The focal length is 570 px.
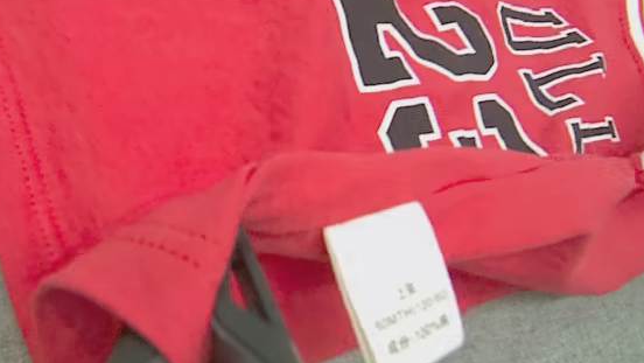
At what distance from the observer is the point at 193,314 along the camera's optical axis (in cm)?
7.7

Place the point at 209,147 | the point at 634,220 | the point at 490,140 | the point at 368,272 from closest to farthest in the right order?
the point at 368,272, the point at 209,147, the point at 490,140, the point at 634,220

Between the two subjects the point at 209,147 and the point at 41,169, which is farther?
the point at 209,147

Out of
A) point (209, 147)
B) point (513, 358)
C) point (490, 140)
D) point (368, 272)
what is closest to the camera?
point (368, 272)

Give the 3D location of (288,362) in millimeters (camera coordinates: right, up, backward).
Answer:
(-4, -24, -75)

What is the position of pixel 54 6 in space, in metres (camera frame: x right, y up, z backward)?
(-0.076, 0.051, -0.153)

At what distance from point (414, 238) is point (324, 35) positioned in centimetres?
10.4

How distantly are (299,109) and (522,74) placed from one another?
0.13m

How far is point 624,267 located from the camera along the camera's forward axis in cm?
26.0

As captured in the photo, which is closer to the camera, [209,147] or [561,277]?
[209,147]

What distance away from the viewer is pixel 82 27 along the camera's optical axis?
0.16 m

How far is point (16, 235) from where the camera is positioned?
0.12 metres

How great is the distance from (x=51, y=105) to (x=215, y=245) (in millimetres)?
79

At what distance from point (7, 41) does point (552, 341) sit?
21.3 centimetres

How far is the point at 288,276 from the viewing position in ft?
0.53

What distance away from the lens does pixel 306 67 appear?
0.20 m

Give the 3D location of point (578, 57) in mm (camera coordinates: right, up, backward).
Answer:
(121, 60, -312)

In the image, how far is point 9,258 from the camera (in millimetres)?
122

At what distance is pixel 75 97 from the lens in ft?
0.48

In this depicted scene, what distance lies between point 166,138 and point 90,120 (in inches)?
0.89

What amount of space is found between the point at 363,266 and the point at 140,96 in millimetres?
84

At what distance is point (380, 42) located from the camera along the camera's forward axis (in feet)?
0.75

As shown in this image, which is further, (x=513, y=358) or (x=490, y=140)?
(x=490, y=140)
